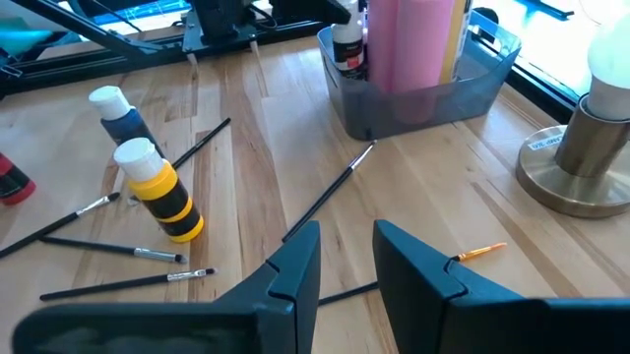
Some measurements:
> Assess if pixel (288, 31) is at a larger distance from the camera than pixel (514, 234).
Yes
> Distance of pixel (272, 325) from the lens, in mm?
Roughly 40 mm
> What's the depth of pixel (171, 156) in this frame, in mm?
Roughly 373 mm
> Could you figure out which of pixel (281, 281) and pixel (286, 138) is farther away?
Pixel (286, 138)
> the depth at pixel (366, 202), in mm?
Roughly 301 mm
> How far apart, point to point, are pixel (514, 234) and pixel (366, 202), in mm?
Roughly 126 mm
